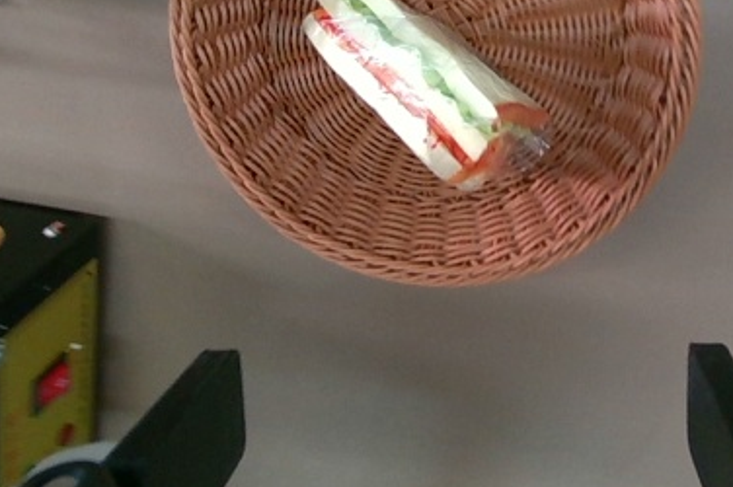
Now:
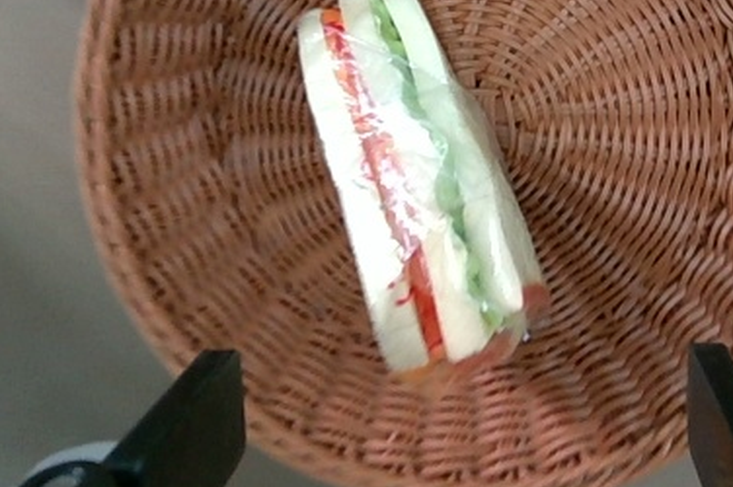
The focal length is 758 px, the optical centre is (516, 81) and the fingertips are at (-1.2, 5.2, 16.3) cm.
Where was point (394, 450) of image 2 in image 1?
[500, 249]
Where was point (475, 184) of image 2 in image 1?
[444, 64]
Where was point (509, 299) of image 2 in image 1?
[488, 113]
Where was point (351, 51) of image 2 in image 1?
[341, 27]
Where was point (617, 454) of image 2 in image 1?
[628, 182]
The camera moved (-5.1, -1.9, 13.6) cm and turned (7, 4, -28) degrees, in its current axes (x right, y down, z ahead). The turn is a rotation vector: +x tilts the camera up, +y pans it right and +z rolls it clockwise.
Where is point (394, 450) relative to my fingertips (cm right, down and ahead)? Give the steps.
In image 1: (500, 249)
Lens distortion: small
Corrected for the turn = (500, 249) rotated by (-7, -4, 28) degrees = (344, 306)
Parallax in y = 306 − 450 = -144 px
Pixels from centre = 306 − 81 = 225 px
Depth = (focal length × move down − pixels from centre × move ahead) ÷ parallax = (758 × (-1.9) − 225 × 13.6) ÷ (-144) = (-1440.2 − 3060) ÷ (-144) = -4500.2 ÷ (-144) = 31.3 cm
Right of the camera = (x − centre x) × depth ÷ focal length = (394 − 516) × 31.3 ÷ 758 = -5.0 cm
Down from the camera = (y − centre y) × depth ÷ focal length = (450 − 81) × 31.3 ÷ 758 = 15.2 cm
From the fingertips = (right, down, depth) − fingertips = (-5.0, 15.2, 31.3) − (-1.2, 5.2, 16.3) = (-3.8, 10.0, 15.0) cm
If I closed now, would that point be between the fingertips? no
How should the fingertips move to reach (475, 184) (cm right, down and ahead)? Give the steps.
In image 1: (444, 64)
Lens distortion: small
Corrected for the turn = (444, 64) rotated by (-7, -4, 28) degrees = (386, 108)
Parallax in x = 386 − 475 = -89 px
Pixels from centre = 386 − 516 = -130 px
Depth = (focal length × move right − pixels from centre × move ahead) ÷ parallax = (758 × (-5.1) − (-130) × 13.6) ÷ (-89) = (-3865.8 − (-1768)) ÷ (-89) = -2097.8 ÷ (-89) = 23.6 cm
Right of the camera = (x − centre x) × depth ÷ focal length = (475 − 516) × 23.6 ÷ 758 = -1.3 cm
Down from the camera = (y − centre y) × depth ÷ focal length = (184 − 81) × 23.6 ÷ 758 = 3.2 cm
From the fingertips = (right, down, depth) − fingertips = (-1.3, 3.2, 23.6) − (-1.2, 5.2, 16.3) = (-0.1, -2.0, 7.3) cm
If I closed now, would that point be between the fingertips? no
